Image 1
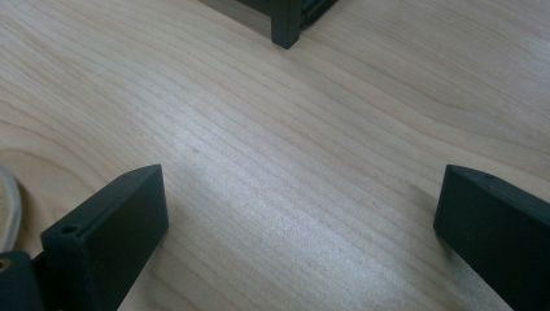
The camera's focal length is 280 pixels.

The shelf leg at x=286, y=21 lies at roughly 13.2 cm from the camera.
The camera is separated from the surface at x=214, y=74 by 14.0 cm.
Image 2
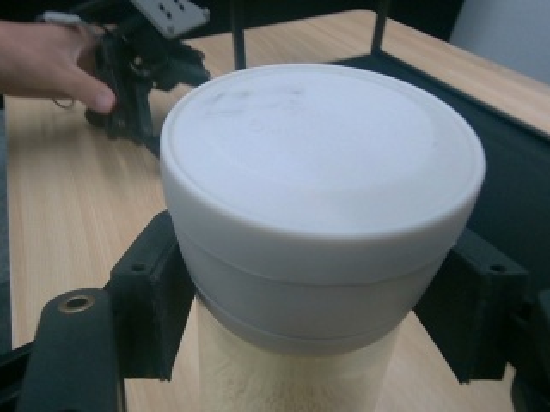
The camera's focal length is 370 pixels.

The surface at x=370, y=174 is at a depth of 6.1 cm.
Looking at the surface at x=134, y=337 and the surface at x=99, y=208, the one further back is the surface at x=99, y=208.
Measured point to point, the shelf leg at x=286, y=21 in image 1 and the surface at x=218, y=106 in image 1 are 5.1 cm apart.
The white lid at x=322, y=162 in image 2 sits 6.3 cm from the camera.
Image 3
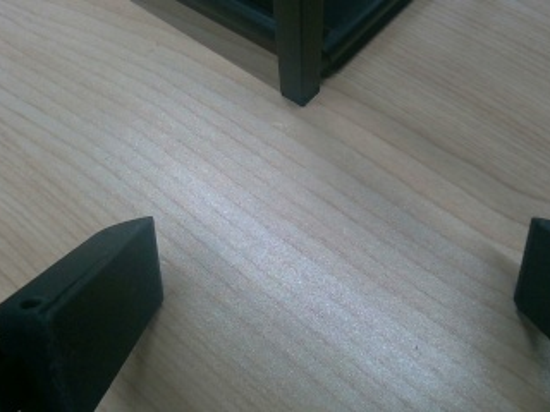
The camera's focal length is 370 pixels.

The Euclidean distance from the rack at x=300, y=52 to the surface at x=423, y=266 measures 7.5 cm.
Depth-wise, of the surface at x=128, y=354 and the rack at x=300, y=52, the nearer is the surface at x=128, y=354.
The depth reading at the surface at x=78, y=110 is 14.5 cm.
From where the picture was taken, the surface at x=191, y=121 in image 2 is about 7.0 cm away.
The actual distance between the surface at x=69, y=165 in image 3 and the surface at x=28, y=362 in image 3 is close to 9.0 cm.
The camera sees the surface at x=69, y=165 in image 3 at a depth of 13.3 cm.
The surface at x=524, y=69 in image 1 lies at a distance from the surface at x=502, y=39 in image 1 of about 2.1 cm.
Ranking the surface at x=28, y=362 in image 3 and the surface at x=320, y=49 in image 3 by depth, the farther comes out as the surface at x=320, y=49 in image 3.
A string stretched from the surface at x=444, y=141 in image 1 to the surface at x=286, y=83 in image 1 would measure 7.5 cm.
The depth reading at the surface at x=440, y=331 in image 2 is 8.6 cm.
